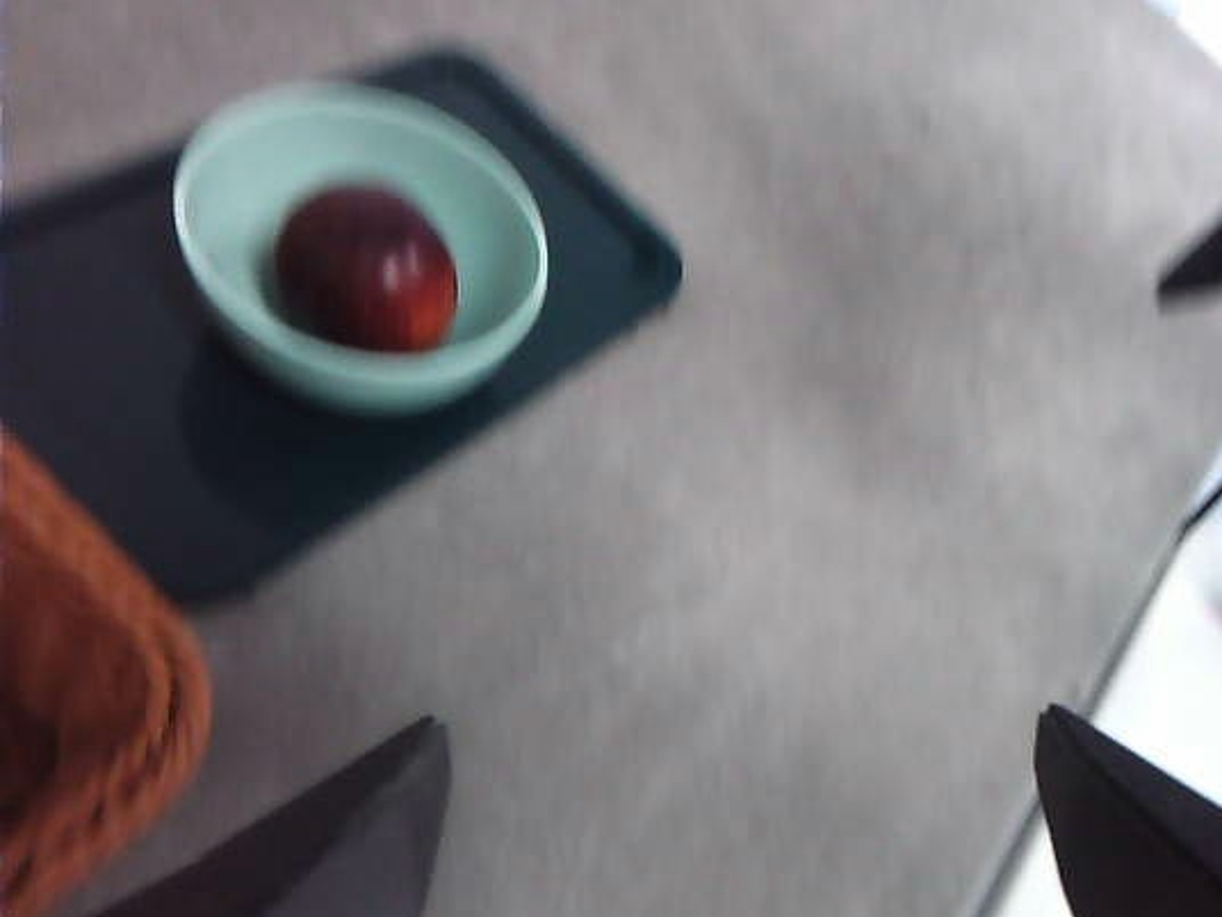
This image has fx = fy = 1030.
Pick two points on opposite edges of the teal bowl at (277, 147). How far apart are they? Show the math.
Real span ≈ 11.9 cm
Edge pixels: (183, 249), (546, 249)
Span in the image = 546 - 183 = 363 px
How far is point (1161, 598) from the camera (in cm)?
50.8
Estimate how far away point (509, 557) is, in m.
0.383
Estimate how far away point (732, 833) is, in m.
0.363
